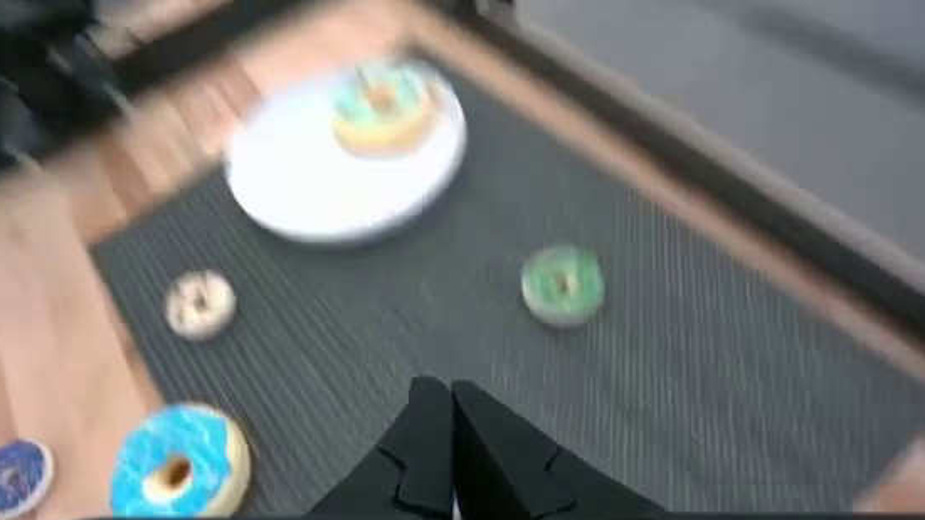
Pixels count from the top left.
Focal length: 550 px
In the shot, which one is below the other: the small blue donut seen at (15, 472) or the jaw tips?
The small blue donut seen at (15, 472).

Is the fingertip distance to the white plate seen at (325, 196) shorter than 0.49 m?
Yes.

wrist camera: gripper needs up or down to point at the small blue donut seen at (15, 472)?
Down.

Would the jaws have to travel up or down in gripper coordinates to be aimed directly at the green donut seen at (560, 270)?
Down.

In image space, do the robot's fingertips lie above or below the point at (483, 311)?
Below.

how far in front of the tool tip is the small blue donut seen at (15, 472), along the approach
0.190 m.

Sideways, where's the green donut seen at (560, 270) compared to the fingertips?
Right by 0.091 m.

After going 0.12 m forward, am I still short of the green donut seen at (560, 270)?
Yes.

